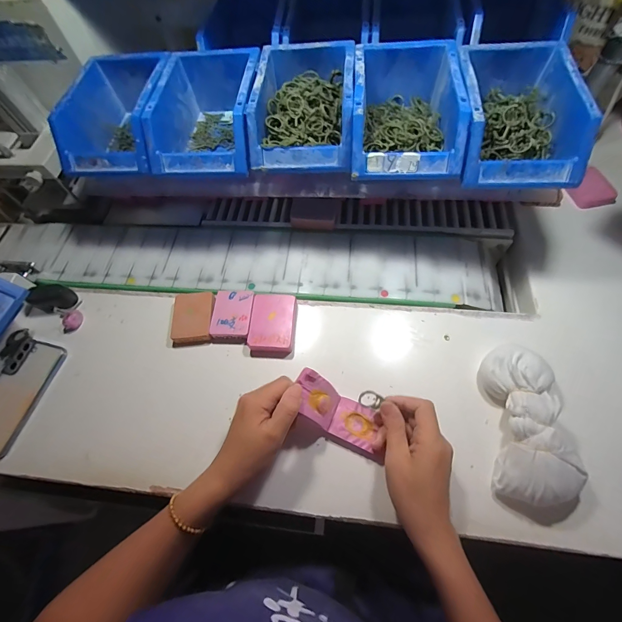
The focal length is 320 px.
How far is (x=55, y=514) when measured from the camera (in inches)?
30.02

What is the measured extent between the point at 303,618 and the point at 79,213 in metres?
0.647

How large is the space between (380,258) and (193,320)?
282 millimetres

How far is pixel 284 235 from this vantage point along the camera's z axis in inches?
20.06

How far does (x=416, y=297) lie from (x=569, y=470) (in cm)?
24.2

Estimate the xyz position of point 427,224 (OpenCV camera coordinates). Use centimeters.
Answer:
(18.4, -13.6, 50.5)

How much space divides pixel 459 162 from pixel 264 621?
457mm

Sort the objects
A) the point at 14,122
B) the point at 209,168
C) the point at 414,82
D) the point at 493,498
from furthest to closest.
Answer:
the point at 14,122 → the point at 414,82 → the point at 209,168 → the point at 493,498

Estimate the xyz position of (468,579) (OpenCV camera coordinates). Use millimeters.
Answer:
(136, 230, 274)

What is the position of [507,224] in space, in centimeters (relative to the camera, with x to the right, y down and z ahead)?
(30.3, -13.3, 49.1)

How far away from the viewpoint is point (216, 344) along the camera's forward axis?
44.0 centimetres

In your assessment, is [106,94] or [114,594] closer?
[114,594]

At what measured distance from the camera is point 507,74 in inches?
15.82

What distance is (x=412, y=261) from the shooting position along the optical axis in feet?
1.520

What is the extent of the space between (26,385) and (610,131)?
103.0cm

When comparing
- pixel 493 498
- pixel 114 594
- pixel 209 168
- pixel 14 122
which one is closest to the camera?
pixel 114 594

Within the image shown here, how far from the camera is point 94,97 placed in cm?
44.6

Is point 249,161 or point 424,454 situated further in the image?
point 249,161

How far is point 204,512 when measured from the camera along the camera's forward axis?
0.979ft

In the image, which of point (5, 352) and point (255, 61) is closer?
point (255, 61)

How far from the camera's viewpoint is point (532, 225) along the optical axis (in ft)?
1.588

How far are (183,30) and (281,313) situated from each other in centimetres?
58.0

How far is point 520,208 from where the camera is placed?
0.502m
